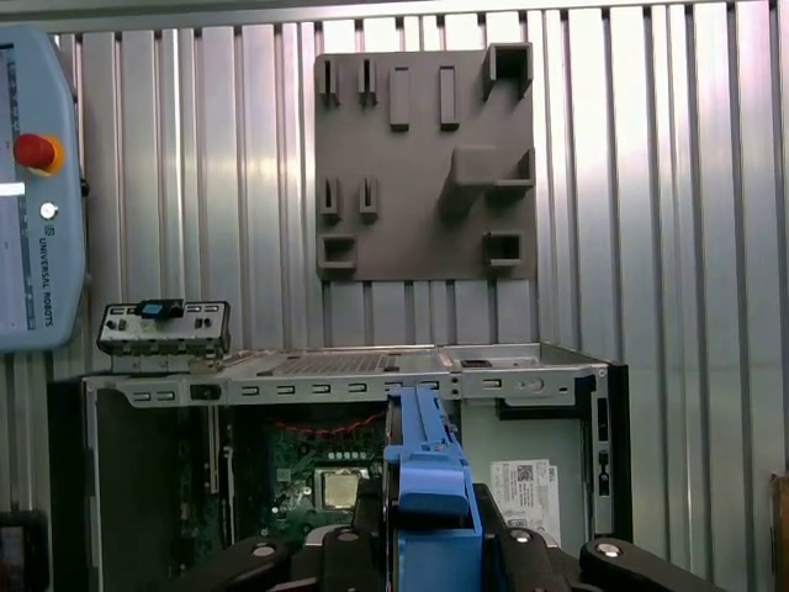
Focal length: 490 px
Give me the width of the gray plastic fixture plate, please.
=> approx. 19.8 centimetres
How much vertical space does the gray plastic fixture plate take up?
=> approx. 14.5 centimetres
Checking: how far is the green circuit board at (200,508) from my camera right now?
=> approx. 45.3 centimetres
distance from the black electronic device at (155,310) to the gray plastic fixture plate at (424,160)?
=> approx. 26.8 centimetres
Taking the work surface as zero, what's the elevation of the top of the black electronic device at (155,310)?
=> approx. 14.4 centimetres
